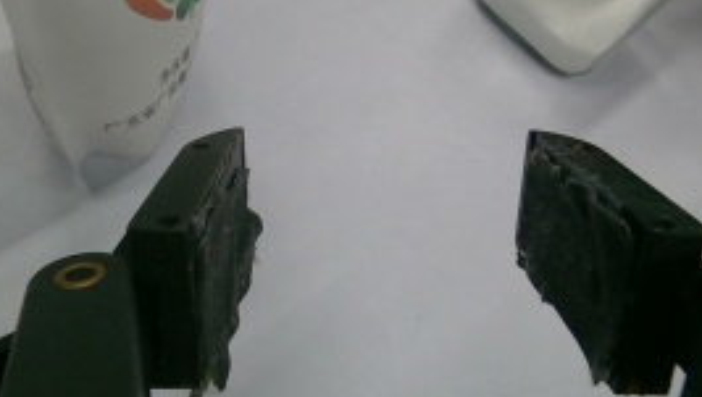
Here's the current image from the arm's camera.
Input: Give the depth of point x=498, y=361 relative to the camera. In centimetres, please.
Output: Around 19.2 centimetres.
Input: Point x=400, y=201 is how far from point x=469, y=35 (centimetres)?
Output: Around 10.4 centimetres.
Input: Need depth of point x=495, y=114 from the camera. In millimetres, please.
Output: Around 247 millimetres.
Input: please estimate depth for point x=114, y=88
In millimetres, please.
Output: Around 147 millimetres.
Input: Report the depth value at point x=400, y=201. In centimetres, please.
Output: Around 20.9 centimetres.
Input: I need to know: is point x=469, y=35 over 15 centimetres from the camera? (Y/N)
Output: Y.
